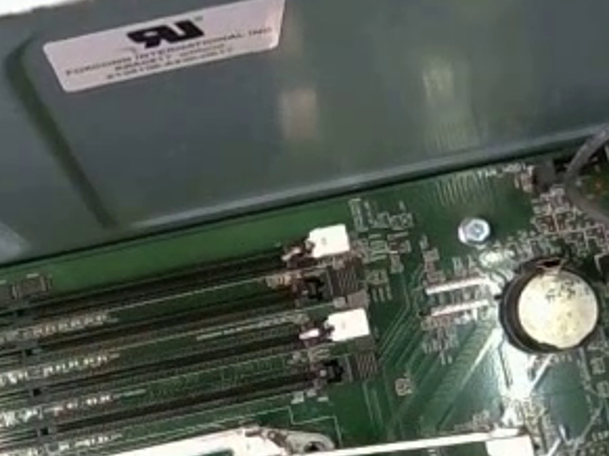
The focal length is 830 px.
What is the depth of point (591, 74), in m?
0.160
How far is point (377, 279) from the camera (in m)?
0.213
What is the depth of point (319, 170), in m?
0.194
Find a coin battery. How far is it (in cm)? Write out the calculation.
Location: (543, 310)
Edge pixels: (499, 304), (601, 304)
Apparent size = 601 - 499 = 102 px
True size ≈ 2.4 cm
Depth = focal length × true size / apparent size = 830 × 2.4 / 102 = 19.5 cm
